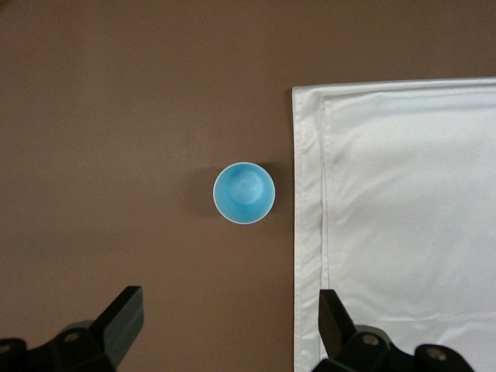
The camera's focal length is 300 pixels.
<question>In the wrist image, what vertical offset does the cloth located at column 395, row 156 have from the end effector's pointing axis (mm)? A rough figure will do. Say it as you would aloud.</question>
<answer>Eighty-six millimetres up.</answer>
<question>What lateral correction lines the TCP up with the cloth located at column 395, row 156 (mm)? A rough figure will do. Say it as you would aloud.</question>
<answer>Two hundred twenty-five millimetres right.</answer>
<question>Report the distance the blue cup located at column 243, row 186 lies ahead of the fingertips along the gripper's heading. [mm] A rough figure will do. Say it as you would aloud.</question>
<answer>Two hundred ninety millimetres.</answer>
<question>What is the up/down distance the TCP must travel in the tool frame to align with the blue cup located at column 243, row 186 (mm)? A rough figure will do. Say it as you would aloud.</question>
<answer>Forty-one millimetres up.</answer>
